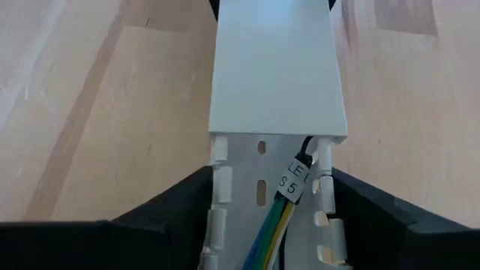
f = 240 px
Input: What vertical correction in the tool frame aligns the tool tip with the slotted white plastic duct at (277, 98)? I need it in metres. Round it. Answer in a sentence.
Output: In the eye-in-hand camera, the up/down gap between the gripper's aim and the slotted white plastic duct is 0.04 m up.
